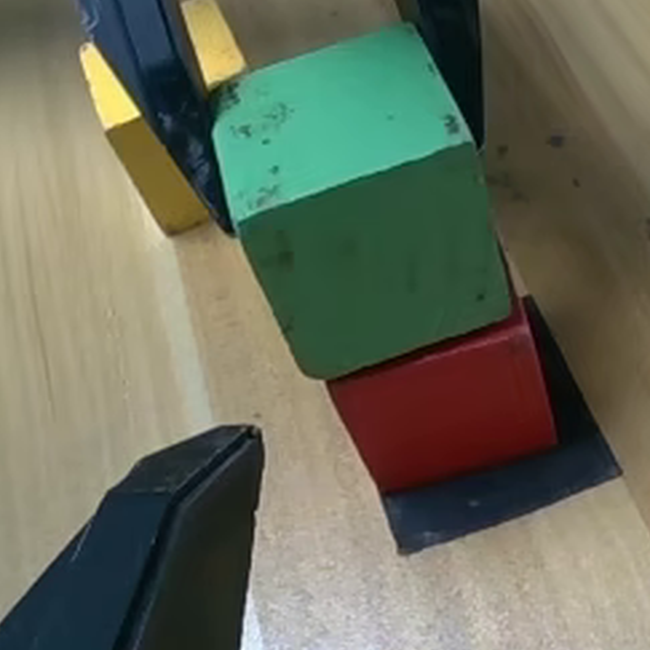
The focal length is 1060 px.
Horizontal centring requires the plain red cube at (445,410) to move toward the left.
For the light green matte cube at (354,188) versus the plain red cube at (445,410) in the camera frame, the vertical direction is up.
